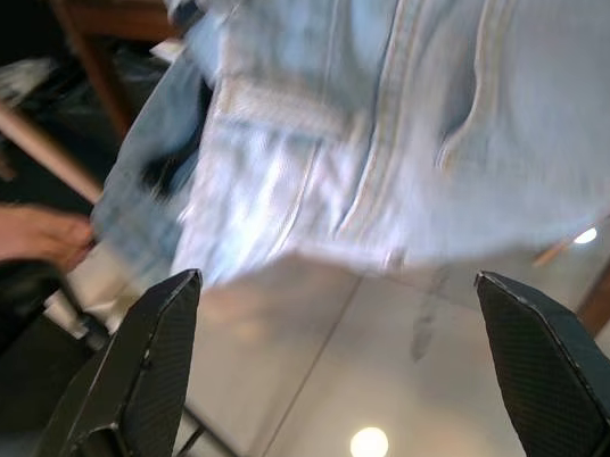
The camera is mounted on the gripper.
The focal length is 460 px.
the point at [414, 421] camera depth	32.7 in.
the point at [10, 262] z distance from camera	15.6 in.
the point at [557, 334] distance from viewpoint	3.2 in.
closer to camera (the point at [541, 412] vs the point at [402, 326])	The point at [541, 412].
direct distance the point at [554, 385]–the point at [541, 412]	0.3 in.
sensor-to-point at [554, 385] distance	3.1 in.
